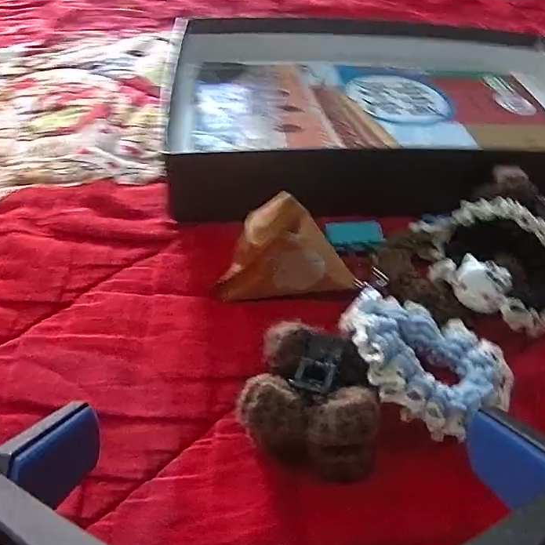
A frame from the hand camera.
measured depth of the box near 363,118: 15 inches.
